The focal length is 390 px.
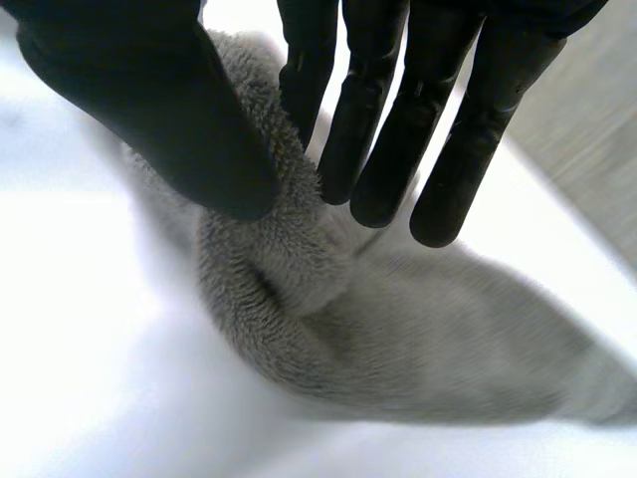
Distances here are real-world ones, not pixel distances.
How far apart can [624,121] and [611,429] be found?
1.359ft

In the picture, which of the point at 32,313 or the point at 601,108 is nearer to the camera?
the point at 32,313

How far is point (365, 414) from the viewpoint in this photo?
26.8cm

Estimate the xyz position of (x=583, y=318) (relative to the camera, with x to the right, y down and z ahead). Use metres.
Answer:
(0.295, 0.091, 0.427)

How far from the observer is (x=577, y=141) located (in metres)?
0.58

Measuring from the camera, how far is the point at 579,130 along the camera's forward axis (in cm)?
57.5

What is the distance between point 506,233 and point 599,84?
29.1cm

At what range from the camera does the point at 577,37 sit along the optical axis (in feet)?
1.87

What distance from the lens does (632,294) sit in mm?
498

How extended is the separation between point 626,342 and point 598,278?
0.295 feet

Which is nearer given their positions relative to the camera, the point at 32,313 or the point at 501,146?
the point at 32,313

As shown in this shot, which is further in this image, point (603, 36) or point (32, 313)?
point (603, 36)

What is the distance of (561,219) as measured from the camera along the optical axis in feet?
1.80

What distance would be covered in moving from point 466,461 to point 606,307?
12.07 inches

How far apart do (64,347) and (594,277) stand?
0.56m

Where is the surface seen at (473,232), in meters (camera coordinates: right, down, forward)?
(0.177, -0.004, 0.437)

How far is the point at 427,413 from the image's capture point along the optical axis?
28.1 cm

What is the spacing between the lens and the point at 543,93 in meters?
0.61

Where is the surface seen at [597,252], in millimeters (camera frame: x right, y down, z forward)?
(387, 23, 532)

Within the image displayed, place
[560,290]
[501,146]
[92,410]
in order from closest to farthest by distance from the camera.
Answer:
[92,410], [560,290], [501,146]

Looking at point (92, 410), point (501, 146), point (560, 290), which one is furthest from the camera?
point (501, 146)

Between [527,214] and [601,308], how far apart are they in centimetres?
13.9

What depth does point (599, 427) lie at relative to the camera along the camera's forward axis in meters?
0.33
